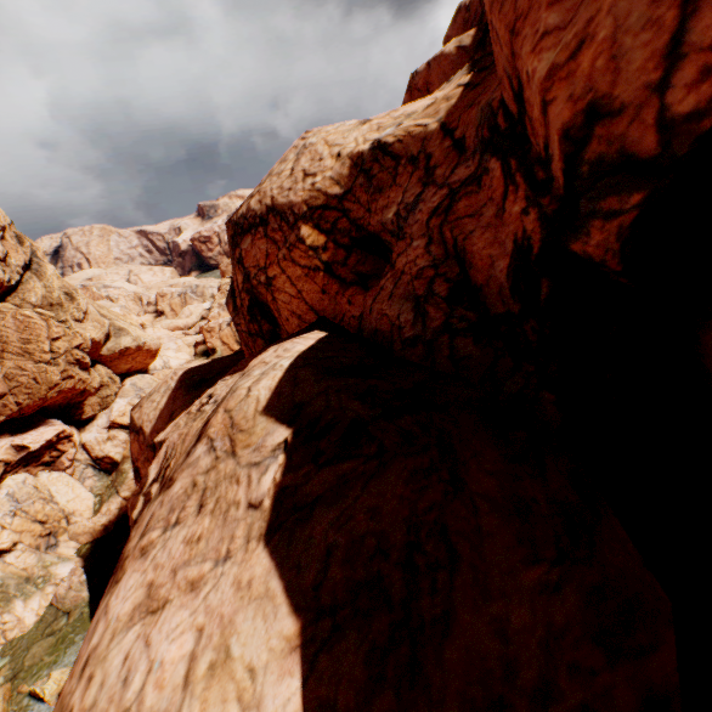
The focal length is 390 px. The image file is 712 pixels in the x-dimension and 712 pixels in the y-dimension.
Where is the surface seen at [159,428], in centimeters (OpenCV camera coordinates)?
(-1054, 385, 2082)

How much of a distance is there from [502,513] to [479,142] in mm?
7359

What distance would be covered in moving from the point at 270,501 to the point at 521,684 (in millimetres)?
4112

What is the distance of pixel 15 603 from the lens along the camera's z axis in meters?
27.1

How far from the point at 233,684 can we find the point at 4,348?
123ft

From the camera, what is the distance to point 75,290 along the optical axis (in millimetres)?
38172

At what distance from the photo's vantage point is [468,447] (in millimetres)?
6026

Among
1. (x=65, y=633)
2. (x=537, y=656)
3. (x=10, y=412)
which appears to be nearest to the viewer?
(x=537, y=656)

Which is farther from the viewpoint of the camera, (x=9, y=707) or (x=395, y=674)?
(x=9, y=707)

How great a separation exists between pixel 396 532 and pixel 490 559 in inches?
47.9

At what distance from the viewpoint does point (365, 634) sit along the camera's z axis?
176 inches

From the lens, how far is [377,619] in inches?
179

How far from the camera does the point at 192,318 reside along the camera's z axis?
206 feet

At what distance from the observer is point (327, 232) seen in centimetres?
1197

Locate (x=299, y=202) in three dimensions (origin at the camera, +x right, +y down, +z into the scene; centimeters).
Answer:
(-179, -487, 1223)

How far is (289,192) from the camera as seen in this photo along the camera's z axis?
502 inches

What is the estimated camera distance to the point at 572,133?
5279mm

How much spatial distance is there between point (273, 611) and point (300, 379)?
4.37 meters

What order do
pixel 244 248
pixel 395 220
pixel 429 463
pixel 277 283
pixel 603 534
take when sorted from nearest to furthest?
pixel 603 534
pixel 429 463
pixel 395 220
pixel 277 283
pixel 244 248

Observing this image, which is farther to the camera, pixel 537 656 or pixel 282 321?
pixel 282 321

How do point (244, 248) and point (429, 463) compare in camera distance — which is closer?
point (429, 463)

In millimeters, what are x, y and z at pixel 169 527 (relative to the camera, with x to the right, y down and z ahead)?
(-3561, 3270, 7414)

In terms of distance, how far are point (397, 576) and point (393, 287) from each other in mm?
7156
